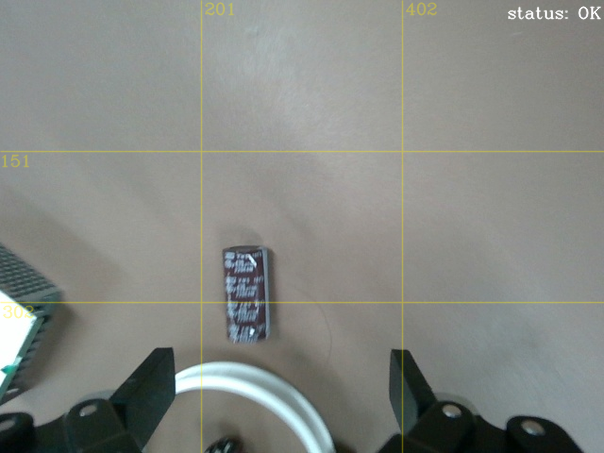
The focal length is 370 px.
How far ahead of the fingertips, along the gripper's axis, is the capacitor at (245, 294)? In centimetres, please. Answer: Approximately 7.7 cm.
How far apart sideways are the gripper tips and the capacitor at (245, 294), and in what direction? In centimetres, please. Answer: 2.8 cm left.
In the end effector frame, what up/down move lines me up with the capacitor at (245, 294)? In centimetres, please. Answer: 1.3 cm up.
